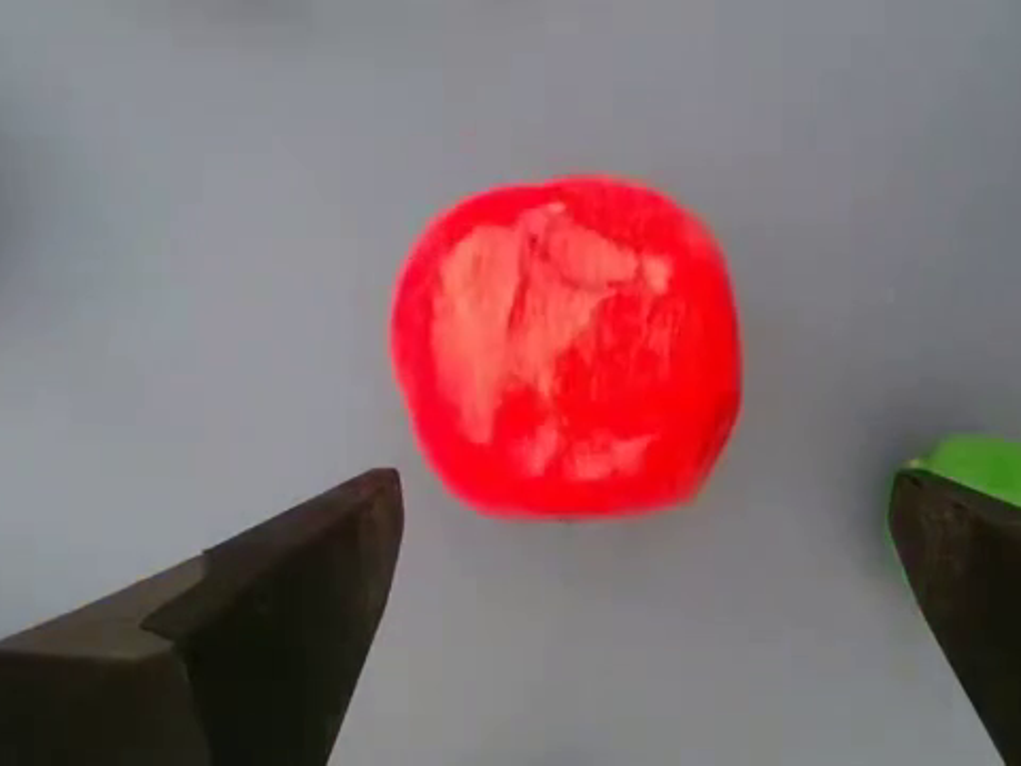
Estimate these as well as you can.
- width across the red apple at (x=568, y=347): 7 cm
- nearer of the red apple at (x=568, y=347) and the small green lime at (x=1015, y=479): The red apple
